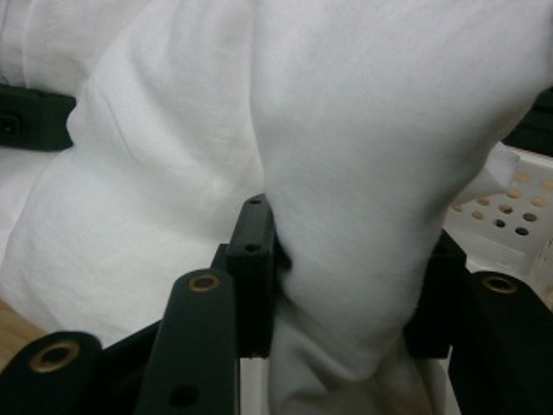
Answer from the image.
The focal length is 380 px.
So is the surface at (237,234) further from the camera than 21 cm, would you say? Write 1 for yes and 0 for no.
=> 0
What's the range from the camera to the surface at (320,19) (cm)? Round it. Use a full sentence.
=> Relative to the camera, the surface at (320,19) sits at a depth of 7 cm.
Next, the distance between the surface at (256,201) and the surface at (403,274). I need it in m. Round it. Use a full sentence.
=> Measured point to point, the surface at (256,201) and the surface at (403,274) are 0.04 m apart.
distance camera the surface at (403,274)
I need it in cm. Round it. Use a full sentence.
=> Relative to the camera, the surface at (403,274) sits at a depth of 7 cm.
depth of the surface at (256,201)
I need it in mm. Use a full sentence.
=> From the viewpoint of this photo, the surface at (256,201) is 100 mm away.
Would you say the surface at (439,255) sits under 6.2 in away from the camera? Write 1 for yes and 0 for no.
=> 1
